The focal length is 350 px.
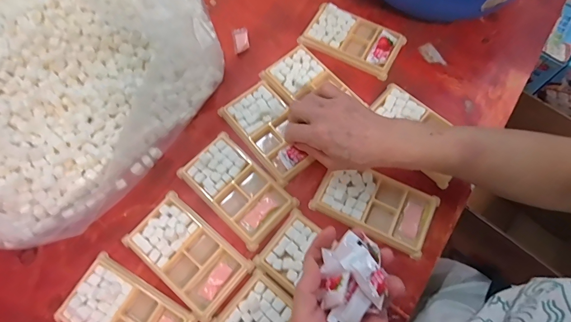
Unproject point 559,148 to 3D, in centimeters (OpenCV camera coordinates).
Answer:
(25.5, -1.2, 32.2)

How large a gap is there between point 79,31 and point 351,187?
410 millimetres

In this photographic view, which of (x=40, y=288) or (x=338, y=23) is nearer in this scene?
(x=40, y=288)

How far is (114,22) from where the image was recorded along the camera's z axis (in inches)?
18.68

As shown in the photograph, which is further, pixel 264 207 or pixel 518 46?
pixel 518 46

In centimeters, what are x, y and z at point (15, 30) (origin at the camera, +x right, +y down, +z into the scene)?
(-34.2, -16.4, 43.8)

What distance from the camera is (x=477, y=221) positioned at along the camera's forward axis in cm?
68.1

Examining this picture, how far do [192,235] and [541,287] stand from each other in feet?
1.10

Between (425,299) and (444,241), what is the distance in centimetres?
9.0

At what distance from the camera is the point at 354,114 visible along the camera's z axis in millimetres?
379

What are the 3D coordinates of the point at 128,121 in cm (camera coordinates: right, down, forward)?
(-19.6, -4.9, 43.5)

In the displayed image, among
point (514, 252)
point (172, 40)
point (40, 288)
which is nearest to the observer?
point (40, 288)

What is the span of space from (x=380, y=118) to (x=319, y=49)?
0.18 m

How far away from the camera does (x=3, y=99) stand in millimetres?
424

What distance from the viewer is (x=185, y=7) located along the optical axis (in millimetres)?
488

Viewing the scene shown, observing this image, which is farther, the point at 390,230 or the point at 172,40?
the point at 172,40

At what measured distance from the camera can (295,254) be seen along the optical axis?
1.302ft

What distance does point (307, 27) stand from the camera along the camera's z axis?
1.694ft

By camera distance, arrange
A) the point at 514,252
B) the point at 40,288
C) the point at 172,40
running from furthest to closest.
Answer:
the point at 514,252
the point at 172,40
the point at 40,288

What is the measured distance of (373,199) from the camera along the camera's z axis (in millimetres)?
417

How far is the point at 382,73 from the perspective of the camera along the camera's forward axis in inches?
19.18

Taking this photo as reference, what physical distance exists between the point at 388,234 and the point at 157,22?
40.5cm

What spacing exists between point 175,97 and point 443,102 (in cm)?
36.0
